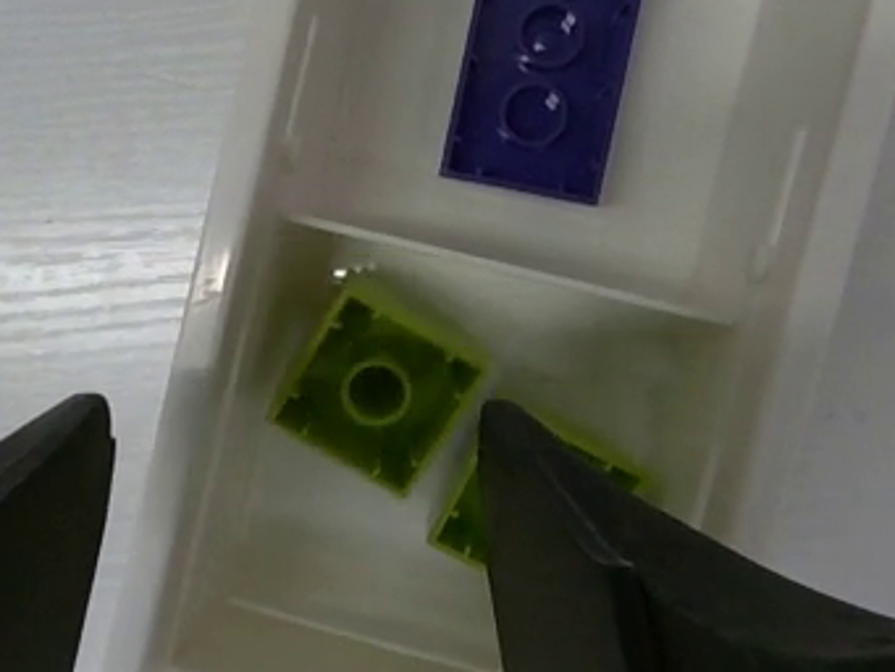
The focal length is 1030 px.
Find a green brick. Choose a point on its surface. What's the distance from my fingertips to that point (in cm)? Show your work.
Where the fingertips would meet: at (289, 424), depth ≈ 14.9 cm
Green brick: at (379, 389), depth ≈ 19.9 cm
Forward = object depth - fingertip depth = 19.9 - 14.9 = 5.0 cm
Right of the fingertips ≈ 1.5 cm
Down from the fingertips ≈ 0.0 cm
Distance = √(forward² + right² + down²) = √(5.0² + 1.5² + 0.0²) = 5.2 cm
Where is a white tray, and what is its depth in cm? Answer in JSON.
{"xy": [589, 292], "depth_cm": 21.4}
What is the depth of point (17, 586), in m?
0.106
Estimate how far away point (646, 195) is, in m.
0.211
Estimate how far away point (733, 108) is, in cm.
20.8
